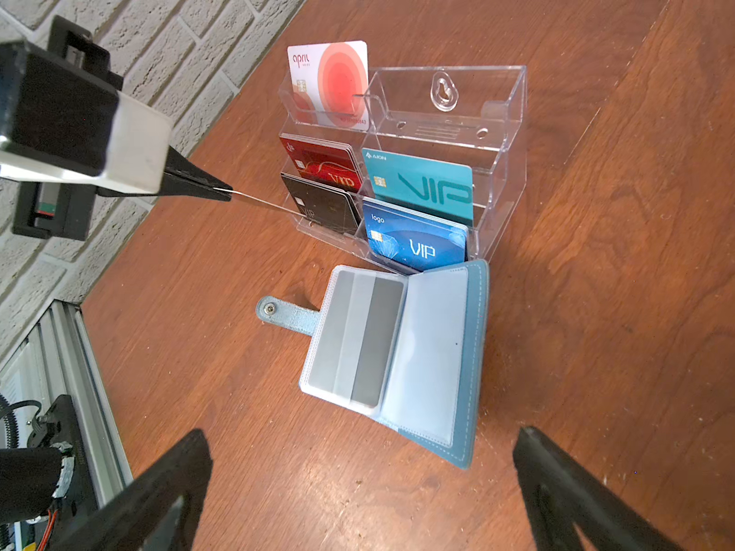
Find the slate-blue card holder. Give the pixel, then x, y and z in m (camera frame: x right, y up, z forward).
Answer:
[435,363], at (0.040, -0.049, 0.187)

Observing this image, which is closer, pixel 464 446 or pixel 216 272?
pixel 464 446

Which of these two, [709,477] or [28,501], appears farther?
[28,501]

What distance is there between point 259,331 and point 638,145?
0.34 m

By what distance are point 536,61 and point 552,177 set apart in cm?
12.4

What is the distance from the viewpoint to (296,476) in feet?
0.79

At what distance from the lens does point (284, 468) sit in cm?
24.9

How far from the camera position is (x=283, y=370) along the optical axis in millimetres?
282

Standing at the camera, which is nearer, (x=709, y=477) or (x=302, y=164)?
(x=709, y=477)

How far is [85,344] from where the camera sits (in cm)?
44.7

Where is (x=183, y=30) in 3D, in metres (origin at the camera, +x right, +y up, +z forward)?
(-0.307, 0.383, 0.500)

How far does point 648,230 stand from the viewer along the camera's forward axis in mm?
201

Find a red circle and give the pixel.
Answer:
(330,81)

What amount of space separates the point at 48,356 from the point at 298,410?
0.49 m

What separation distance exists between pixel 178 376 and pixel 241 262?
0.13m

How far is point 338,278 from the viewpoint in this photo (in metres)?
0.25

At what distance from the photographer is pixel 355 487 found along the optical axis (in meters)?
0.22

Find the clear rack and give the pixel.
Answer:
(497,120)

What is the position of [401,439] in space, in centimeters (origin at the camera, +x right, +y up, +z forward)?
(2.3, -10.7, 21.9)

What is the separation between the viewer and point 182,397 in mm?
324
